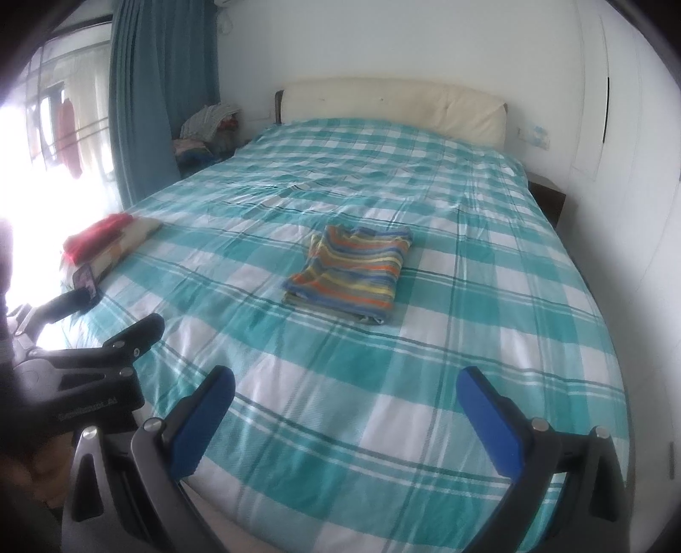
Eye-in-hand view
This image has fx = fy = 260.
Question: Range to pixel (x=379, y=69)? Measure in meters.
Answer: The camera is 1.419 meters from pixel (x=379, y=69).

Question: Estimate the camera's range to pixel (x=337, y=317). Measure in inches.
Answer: Close to 16.0 inches.

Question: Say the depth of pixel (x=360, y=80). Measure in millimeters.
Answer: The depth is 1445 millimeters.

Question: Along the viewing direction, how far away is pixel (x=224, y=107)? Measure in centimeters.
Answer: I'd say 186.2 centimeters.

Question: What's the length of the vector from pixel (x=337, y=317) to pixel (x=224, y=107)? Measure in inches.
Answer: Looks like 100.9 inches.

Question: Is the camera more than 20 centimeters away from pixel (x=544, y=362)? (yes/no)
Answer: yes

